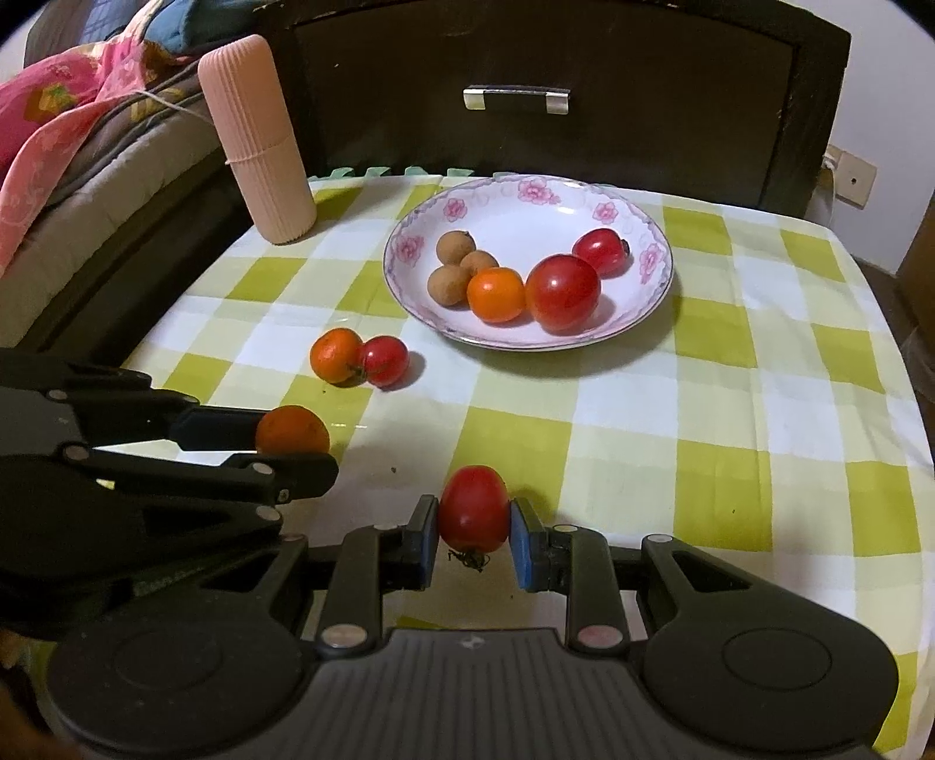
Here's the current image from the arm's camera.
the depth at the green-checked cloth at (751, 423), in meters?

0.204 meters.

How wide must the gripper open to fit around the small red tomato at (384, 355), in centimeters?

Somewhere near 2.6 centimeters.

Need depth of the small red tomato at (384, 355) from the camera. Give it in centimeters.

Its depth is about 22.9 centimeters.

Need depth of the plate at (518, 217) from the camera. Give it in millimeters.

It's roughly 308 millimeters from the lens.

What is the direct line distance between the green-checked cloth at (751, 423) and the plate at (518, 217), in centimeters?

My estimate is 21.9 centimeters.

